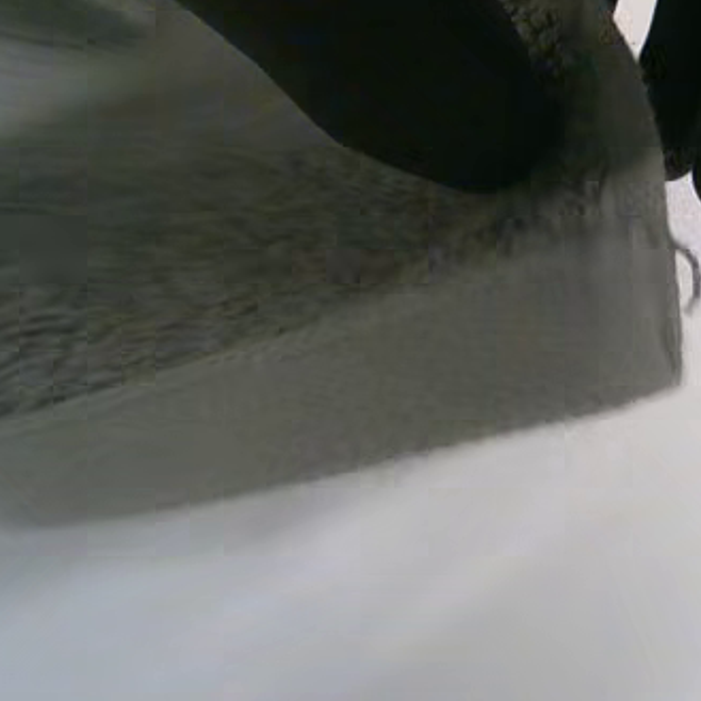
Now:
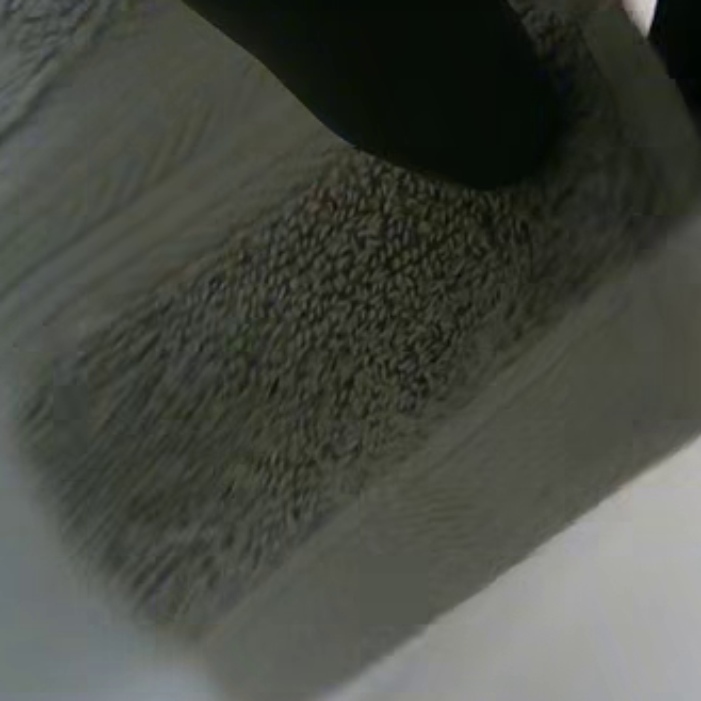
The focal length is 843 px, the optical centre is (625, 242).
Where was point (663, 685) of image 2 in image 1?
out of view
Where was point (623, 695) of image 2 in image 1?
out of view
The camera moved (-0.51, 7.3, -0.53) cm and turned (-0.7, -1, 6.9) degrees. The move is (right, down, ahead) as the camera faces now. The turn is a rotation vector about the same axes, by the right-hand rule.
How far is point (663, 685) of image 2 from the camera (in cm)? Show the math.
Same point in image 1: out of view, so can't triangulate
Depth ≈ 24.8 cm
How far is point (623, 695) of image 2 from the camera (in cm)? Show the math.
Same point in image 1: out of view, so can't triangulate
Depth ≈ 23.9 cm
